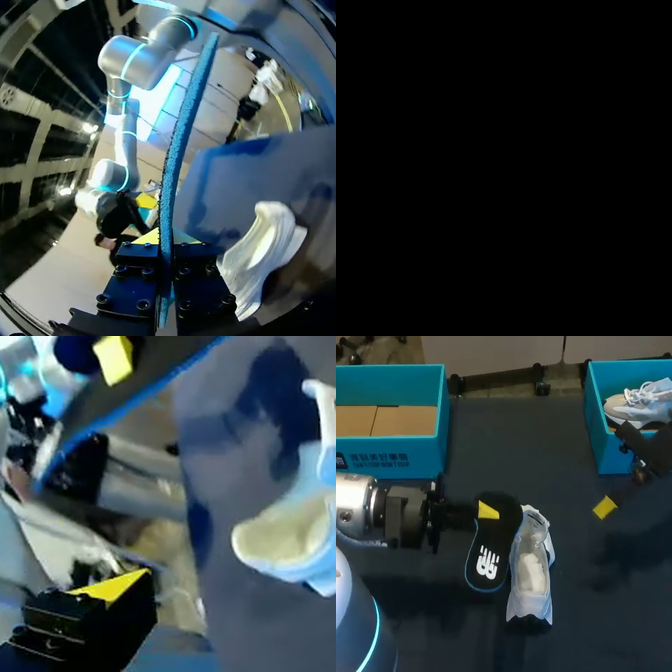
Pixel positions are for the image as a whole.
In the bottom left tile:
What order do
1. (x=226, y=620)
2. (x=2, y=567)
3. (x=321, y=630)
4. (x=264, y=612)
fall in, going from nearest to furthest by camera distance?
(x=321, y=630), (x=264, y=612), (x=226, y=620), (x=2, y=567)

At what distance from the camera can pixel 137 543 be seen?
312.3 centimetres

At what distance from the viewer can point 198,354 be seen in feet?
0.606

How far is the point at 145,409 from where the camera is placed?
87.19 inches

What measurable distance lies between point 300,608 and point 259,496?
0.184 meters

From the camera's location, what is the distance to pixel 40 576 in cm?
67.6

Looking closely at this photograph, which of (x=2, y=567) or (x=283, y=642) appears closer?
(x=283, y=642)

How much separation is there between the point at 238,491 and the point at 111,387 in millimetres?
338

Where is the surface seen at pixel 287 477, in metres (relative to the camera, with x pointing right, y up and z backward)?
(0.162, 0.036, -0.430)

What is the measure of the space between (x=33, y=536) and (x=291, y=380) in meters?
2.516

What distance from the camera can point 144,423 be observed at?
2.280 m

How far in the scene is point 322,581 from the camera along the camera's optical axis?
0.994ft

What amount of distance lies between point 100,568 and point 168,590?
551 millimetres

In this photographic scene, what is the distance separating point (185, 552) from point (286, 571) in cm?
201.1

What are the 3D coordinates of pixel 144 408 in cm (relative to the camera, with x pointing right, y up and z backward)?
(-18.0, 64.1, -221.0)

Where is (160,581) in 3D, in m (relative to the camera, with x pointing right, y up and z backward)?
(-0.082, -0.590, -2.529)

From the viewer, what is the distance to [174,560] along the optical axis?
94.23 inches

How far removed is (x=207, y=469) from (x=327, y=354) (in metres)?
0.315

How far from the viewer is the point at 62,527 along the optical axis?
120.97 inches

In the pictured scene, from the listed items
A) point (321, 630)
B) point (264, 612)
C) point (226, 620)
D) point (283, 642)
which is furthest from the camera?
point (226, 620)

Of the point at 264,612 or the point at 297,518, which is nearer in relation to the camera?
the point at 297,518

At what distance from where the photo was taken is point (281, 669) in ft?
1.159
